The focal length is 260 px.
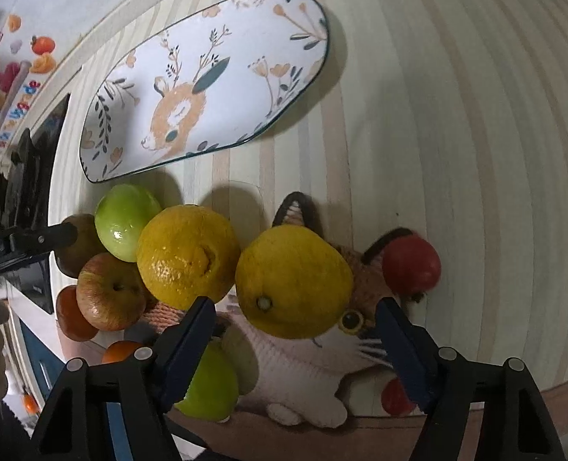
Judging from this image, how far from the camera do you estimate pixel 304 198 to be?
0.528ft

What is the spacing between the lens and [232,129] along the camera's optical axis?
0.17 metres

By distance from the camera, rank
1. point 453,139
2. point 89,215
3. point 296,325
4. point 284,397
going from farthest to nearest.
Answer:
point 89,215, point 284,397, point 453,139, point 296,325

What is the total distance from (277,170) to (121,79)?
0.781ft

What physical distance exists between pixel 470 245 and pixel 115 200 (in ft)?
0.77

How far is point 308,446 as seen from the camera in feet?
0.50

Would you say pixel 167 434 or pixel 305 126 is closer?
pixel 167 434

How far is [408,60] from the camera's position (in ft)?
0.46

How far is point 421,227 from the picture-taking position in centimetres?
13.6

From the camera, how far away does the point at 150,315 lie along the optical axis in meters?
0.20

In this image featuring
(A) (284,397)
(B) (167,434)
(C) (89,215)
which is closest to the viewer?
(B) (167,434)

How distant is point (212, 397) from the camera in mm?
134

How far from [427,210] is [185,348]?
0.460 feet

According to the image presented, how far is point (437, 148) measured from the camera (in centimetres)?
13.3

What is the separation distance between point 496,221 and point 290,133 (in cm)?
14.5

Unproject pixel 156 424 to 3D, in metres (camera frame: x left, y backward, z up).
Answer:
(0.031, -0.044, -0.046)

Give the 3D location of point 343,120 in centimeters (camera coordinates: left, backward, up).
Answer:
(-3.7, -15.4, 7.1)

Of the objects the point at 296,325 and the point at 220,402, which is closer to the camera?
the point at 296,325

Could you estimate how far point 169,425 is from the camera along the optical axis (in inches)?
7.84

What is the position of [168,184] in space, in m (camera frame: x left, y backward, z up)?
(0.097, -0.201, 0.039)

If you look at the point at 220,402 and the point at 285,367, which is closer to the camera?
the point at 220,402

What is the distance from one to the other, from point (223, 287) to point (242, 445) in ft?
0.53

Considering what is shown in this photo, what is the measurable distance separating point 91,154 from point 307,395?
1.009 ft
